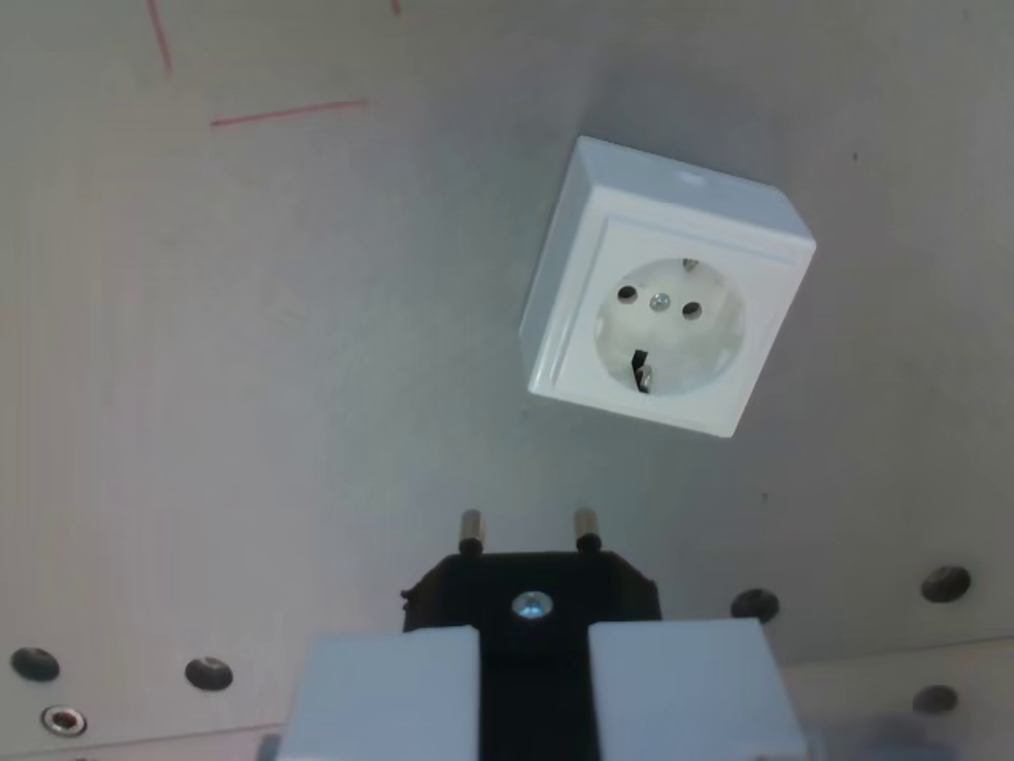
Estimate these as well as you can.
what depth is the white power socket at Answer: about 26.8cm
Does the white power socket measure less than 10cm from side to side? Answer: yes
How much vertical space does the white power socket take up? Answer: about 5.7cm
